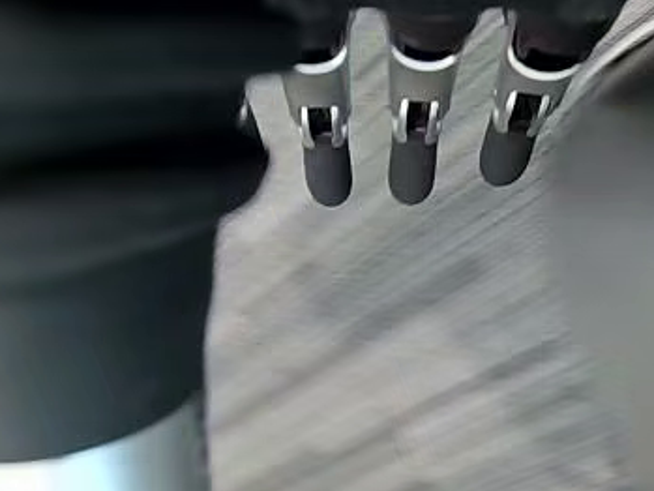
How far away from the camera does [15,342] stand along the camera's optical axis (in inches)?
2.63

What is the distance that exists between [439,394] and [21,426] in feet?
2.969

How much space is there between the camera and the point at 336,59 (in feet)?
0.452

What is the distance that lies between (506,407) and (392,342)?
0.220 m

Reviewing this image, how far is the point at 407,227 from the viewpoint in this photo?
90.7 centimetres

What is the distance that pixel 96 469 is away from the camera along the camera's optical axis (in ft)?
0.260

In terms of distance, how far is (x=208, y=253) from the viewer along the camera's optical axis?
7.5cm

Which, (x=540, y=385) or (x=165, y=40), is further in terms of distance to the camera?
(x=540, y=385)

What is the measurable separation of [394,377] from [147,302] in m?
0.927

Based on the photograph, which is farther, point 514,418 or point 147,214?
point 514,418

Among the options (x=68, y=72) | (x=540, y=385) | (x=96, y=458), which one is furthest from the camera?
(x=540, y=385)

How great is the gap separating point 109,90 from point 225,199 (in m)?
0.015

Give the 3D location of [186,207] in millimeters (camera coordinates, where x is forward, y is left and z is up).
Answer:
(63, 15, 4)

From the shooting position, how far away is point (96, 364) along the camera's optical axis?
0.235 ft

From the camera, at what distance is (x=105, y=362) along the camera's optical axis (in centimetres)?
7.2

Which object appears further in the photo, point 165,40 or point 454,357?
point 454,357

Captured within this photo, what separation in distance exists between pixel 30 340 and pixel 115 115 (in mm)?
28

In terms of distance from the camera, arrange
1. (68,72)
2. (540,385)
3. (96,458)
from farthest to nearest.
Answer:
(540,385) > (96,458) > (68,72)

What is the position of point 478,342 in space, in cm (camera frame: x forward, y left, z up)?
(87.4, -24.2, -15.3)

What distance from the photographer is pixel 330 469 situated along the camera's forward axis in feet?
3.467

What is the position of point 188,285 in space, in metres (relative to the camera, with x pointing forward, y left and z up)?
(0.074, 0.018, -0.005)

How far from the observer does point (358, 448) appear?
3.336 ft
